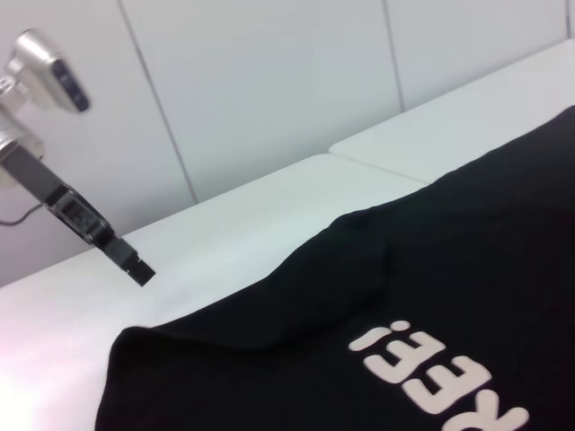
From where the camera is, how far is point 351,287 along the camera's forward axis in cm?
49.5

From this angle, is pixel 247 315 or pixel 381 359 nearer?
pixel 381 359

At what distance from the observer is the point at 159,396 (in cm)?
42.4

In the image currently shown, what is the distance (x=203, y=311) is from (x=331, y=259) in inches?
5.32

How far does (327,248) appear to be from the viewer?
1.865 feet

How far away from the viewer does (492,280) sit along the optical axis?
45.6 cm

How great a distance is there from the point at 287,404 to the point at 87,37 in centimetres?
58.2

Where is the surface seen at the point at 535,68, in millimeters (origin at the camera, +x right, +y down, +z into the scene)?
(425, -260, 965)

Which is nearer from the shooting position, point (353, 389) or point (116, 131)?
point (353, 389)

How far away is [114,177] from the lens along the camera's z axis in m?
0.803

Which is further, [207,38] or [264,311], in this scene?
[207,38]

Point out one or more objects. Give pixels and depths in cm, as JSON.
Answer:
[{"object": "white panelled wall", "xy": [270, 81], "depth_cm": 85.3}]

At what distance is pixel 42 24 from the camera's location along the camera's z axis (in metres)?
0.714

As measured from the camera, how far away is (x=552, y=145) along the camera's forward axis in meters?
0.662

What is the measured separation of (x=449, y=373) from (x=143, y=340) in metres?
0.266

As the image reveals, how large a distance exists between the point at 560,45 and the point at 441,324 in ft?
2.765

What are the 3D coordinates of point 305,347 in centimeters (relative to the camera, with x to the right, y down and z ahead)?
(1.0, 10.5, 43.6)

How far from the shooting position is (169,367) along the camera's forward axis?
0.453 metres
